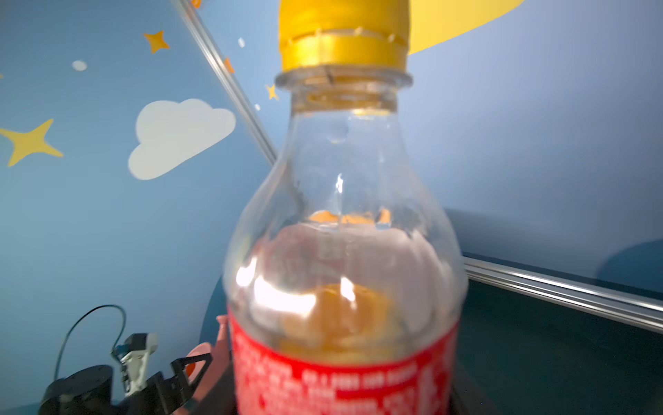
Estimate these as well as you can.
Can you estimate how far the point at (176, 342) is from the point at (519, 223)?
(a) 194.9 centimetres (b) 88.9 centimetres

(b) 88.9 centimetres

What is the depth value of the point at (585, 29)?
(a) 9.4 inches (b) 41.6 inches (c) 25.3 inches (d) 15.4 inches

(a) 9.4 inches

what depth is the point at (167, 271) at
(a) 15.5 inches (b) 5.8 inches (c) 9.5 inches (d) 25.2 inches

(d) 25.2 inches

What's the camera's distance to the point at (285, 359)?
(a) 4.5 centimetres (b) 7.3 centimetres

(a) 4.5 centimetres

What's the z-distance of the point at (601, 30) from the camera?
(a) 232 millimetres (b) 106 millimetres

(a) 232 millimetres

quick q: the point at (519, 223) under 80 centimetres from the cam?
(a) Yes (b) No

(a) Yes

